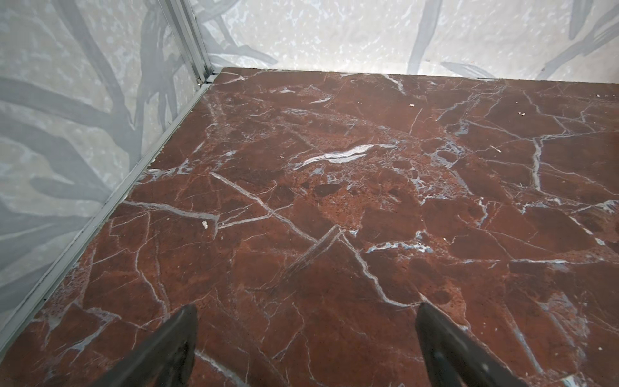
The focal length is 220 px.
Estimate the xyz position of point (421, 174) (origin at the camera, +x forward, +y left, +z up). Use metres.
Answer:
(0.230, -0.120, 0.017)

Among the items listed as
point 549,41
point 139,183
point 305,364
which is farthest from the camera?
point 549,41

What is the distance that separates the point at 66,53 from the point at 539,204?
501 millimetres

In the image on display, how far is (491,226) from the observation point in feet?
0.633

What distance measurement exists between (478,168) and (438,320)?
8.44 inches

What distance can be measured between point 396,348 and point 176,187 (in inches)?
9.41

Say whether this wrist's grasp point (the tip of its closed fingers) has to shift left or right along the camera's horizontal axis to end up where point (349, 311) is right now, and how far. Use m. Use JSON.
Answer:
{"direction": "right", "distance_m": 0.030}

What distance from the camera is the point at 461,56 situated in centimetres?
35.4

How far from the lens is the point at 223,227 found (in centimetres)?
20.1

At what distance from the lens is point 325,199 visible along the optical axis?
21.5 centimetres

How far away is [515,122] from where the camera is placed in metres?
0.274

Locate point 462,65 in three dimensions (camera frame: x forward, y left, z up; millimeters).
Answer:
(362, -257, 199)

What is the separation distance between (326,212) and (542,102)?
0.343m

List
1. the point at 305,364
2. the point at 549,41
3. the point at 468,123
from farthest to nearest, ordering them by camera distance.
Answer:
the point at 549,41, the point at 468,123, the point at 305,364

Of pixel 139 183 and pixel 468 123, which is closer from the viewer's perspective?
pixel 139 183

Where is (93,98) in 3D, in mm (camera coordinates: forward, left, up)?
(261, 259, 106)

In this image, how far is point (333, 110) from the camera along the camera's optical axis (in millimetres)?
301

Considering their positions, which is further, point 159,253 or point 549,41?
point 549,41

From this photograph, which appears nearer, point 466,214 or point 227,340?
point 227,340

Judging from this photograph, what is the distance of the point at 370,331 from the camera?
15.0 centimetres

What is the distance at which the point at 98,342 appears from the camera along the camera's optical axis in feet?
0.498

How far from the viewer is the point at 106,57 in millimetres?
271

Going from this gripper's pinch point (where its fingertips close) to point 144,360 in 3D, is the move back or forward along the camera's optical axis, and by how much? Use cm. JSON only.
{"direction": "back", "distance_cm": 2.9}

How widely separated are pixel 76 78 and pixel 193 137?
0.425ft

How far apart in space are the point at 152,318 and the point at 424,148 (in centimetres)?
29.9

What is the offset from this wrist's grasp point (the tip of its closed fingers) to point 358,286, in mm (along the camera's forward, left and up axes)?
(72, -38, -17)

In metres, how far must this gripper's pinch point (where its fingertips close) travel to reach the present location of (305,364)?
0.071
